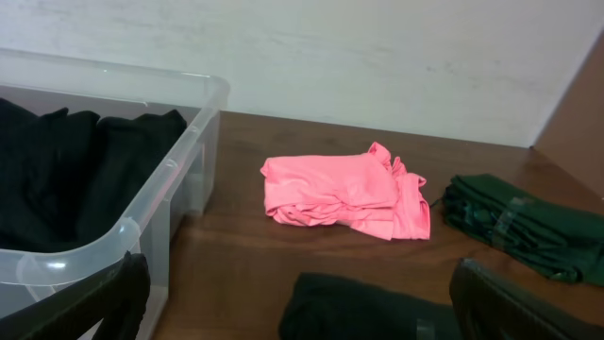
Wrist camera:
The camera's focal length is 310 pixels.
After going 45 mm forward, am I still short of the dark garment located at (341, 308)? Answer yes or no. Yes.
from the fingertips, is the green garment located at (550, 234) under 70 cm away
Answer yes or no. Yes.
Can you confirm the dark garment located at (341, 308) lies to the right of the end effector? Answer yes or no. Yes.
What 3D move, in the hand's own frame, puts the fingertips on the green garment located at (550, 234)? Right 271 mm, down 130 mm and forward 199 mm.
